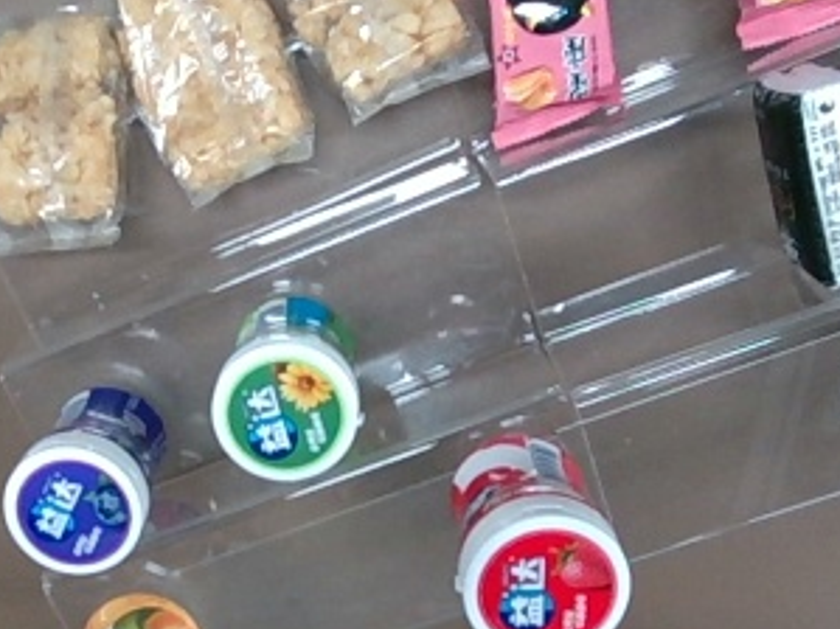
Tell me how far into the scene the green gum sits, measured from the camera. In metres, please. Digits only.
0.405
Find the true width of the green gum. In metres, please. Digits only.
0.053
